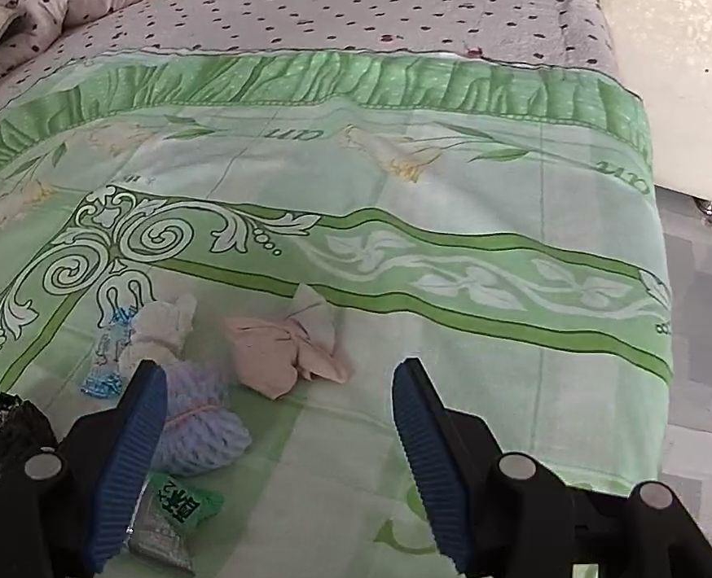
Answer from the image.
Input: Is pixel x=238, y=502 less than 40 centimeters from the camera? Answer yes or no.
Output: yes
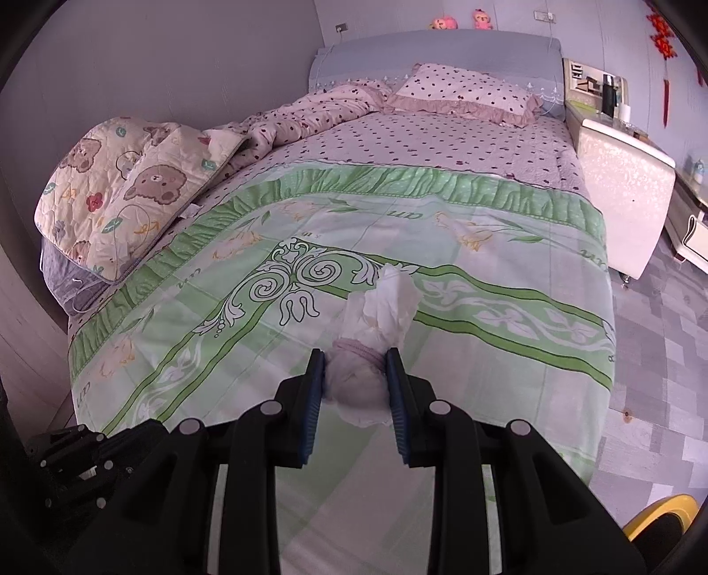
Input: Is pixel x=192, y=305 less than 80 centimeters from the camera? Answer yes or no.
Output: yes
